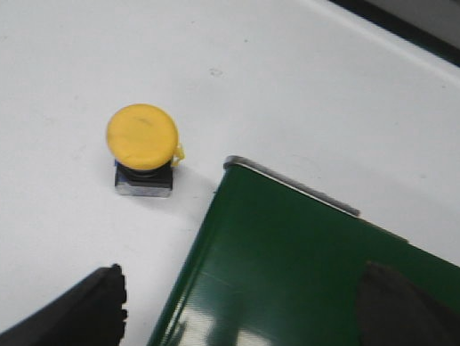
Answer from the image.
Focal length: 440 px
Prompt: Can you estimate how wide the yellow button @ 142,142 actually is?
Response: Side to side, the width of the yellow button @ 142,142 is about 37 millimetres.

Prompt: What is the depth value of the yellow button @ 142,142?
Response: The camera is separated from the yellow button @ 142,142 by 233 millimetres.

